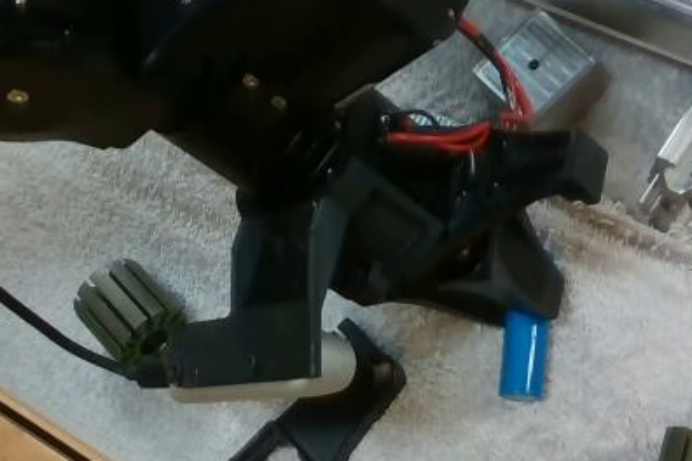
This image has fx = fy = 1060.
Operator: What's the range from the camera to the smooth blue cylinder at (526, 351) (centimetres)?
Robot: Around 44.7 centimetres.
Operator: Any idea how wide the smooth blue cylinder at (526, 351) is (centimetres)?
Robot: 1.9 centimetres
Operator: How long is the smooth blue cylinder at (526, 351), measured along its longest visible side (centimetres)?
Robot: Around 3.7 centimetres long.
